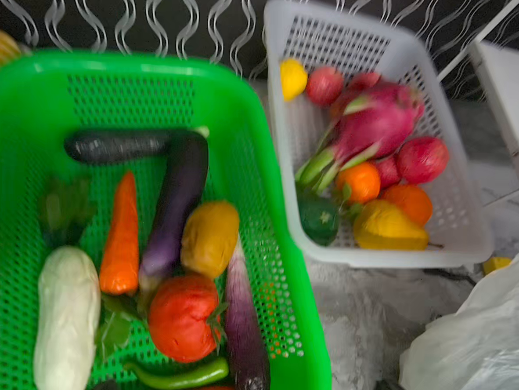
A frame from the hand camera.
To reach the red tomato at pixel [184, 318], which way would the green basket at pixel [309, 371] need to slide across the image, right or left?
left
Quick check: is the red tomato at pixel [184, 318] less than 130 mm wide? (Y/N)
Y
